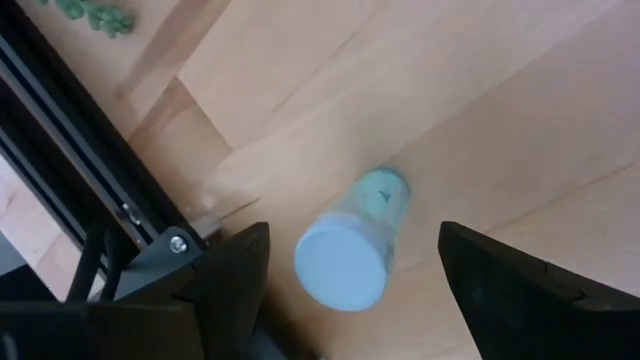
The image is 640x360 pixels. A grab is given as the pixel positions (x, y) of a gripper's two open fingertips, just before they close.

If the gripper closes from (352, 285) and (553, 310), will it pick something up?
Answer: No

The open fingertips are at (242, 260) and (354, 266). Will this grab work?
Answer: No

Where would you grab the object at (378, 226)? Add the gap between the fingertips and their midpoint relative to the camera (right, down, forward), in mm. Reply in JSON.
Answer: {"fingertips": [[305, 187], [431, 262]], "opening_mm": 49, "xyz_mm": [15, 14, 110]}

